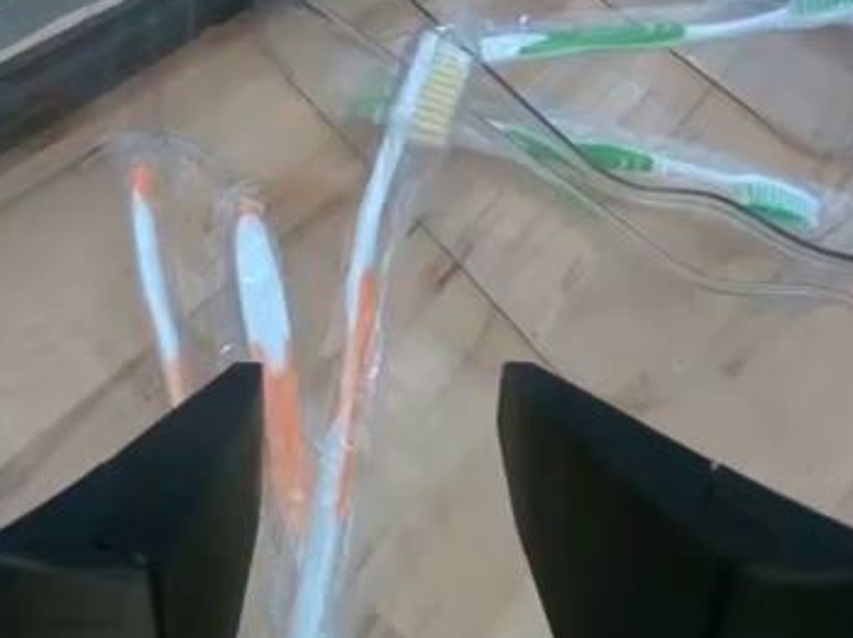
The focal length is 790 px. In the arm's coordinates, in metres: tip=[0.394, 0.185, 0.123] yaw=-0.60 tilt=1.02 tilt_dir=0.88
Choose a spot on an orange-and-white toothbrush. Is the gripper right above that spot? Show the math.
Orange-and-white toothbrush: pixel (140, 194)
Spot straight below the gripper: (297, 625)
Offset right in the image ≈ -0.060 m
Offset up in the image ≈ 0.139 m
Image right, in the arm's axes = (cos(yaw), sin(yaw)) = (cos(-0.60), sin(-0.60)) = (0.825, -0.565)
Image up, in the arm's axes = (-sin(yaw), cos(yaw)) = (0.565, 0.825)
Move = offset right × image right + offset up × image up = -0.060 × (0.825, -0.565) + 0.139 × (0.565, 0.825) = (0.029, 0.149) m
Goal = tip + move = (0.394, 0.185) + (0.029, 0.149) = (0.423, 0.334) m
Length of the move = √(0.029² + 0.149²) = 0.152 m
Lined up (within 0.02 m)? 0.152 ≥ 0.02, so no
